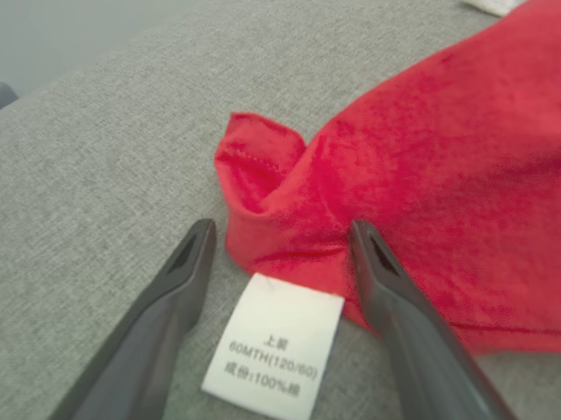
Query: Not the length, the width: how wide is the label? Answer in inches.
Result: I'd say 1.1 inches.
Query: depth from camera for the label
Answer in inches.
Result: Somewhere near 3.3 inches.
